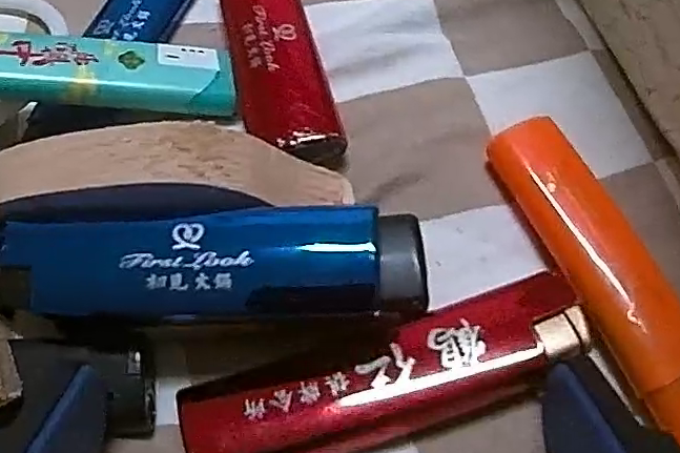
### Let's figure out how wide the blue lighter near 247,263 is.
Approximately 2.0 centimeters.

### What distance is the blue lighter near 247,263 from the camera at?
The camera is 11.6 centimeters from the blue lighter near 247,263.

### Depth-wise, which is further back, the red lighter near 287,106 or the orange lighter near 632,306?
The red lighter is the farther one.

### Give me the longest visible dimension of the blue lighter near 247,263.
Looks like 7.9 centimeters.

